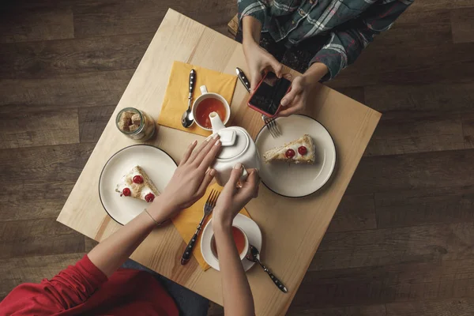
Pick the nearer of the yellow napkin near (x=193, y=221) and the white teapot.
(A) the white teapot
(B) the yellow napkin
A
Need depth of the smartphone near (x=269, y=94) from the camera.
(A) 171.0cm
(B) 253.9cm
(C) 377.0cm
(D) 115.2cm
D
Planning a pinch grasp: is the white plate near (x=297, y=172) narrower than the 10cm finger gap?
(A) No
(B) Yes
A
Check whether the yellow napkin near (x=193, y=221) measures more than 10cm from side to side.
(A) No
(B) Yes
B
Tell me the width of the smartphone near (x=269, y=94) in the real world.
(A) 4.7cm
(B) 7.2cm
B
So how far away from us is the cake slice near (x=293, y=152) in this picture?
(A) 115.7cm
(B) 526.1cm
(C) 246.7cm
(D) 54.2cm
A
